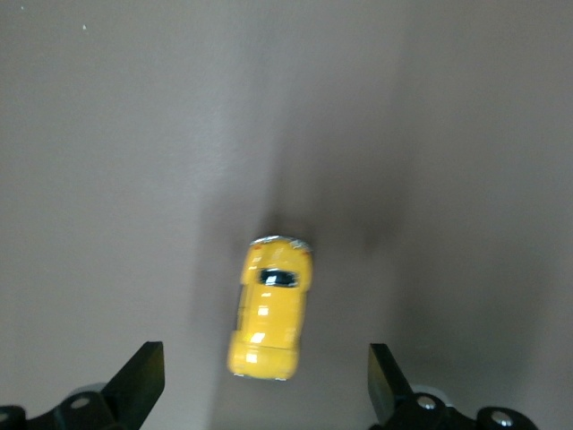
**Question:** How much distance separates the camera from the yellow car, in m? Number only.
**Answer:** 0.212

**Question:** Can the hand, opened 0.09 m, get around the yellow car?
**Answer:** Yes

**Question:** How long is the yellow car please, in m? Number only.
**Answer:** 0.092

